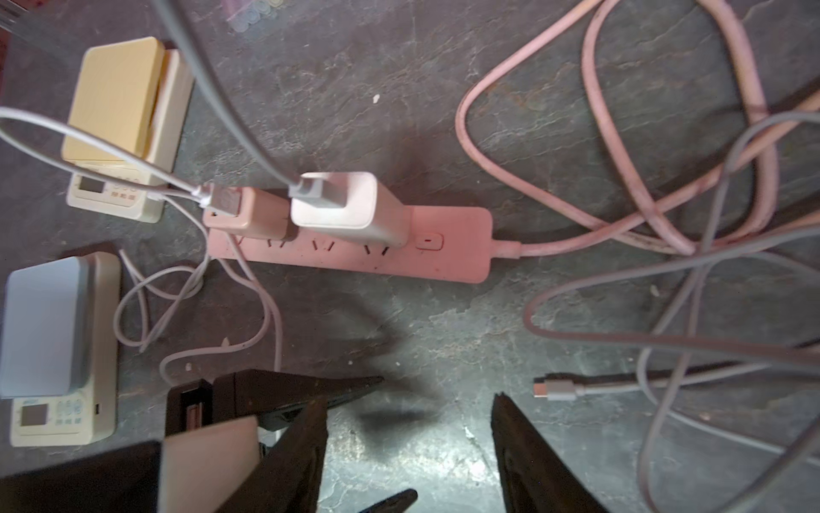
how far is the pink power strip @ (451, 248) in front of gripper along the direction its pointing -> Approx. 10.1 centimeters.
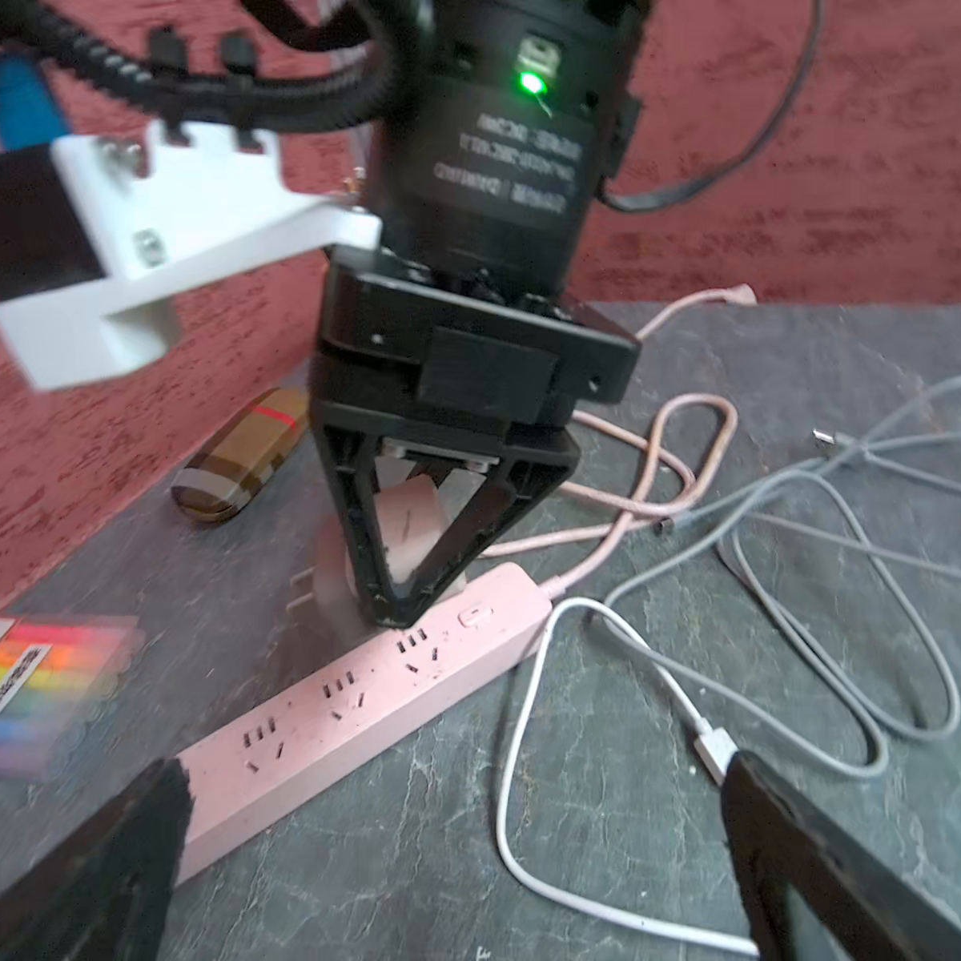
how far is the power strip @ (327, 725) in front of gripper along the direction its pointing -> Approx. 11.9 centimeters.
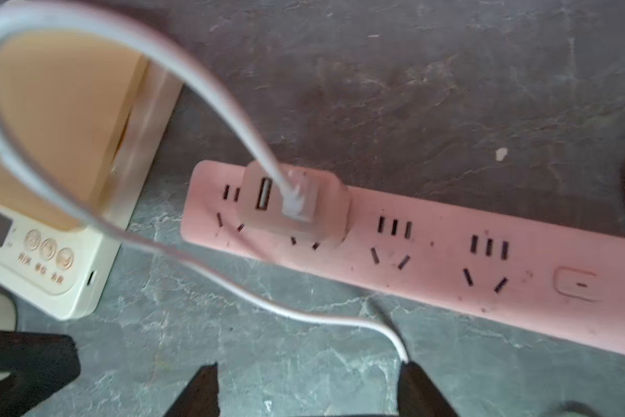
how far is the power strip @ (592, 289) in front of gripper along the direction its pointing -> Approx. 5.2 centimeters.
